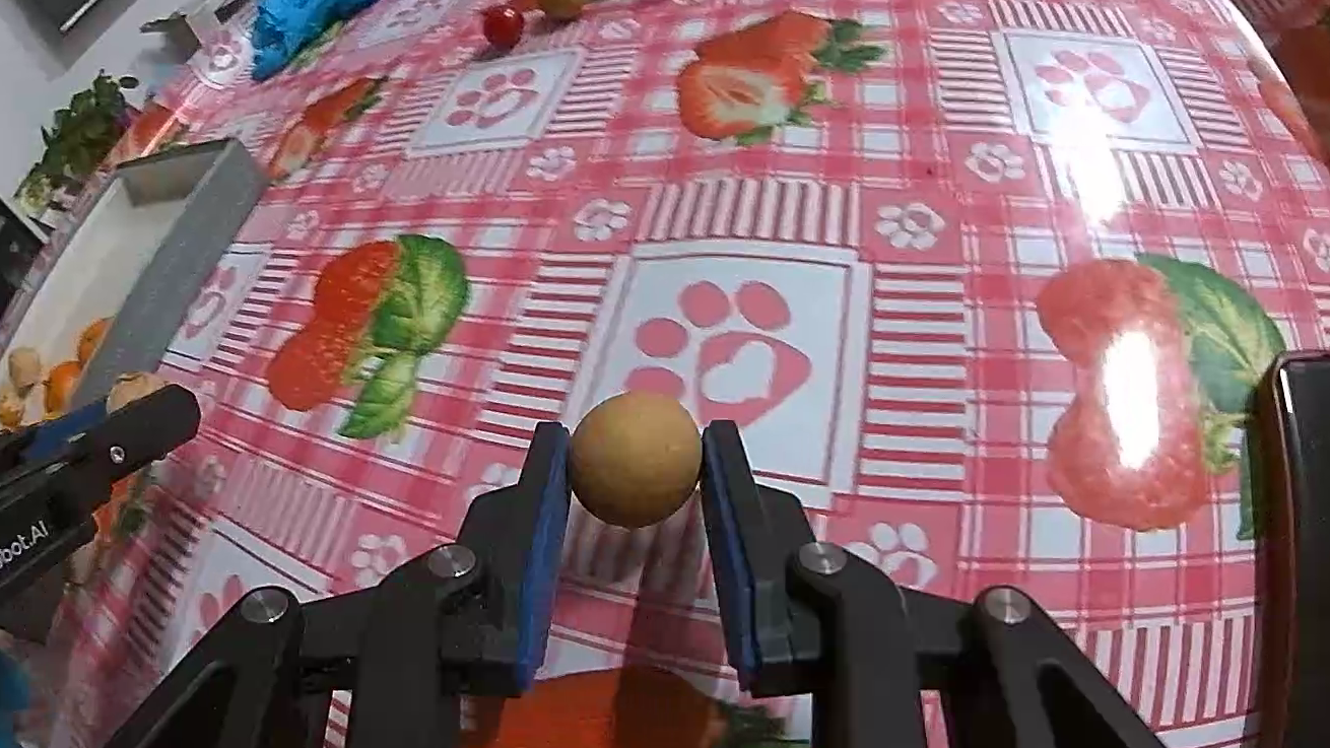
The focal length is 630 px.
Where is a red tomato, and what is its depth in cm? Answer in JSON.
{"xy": [503, 24], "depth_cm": 29.3}
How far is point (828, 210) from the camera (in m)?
0.18
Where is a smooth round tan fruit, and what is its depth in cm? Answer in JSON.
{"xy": [638, 446], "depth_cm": 10.8}
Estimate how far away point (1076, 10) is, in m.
0.20
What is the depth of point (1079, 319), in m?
0.13
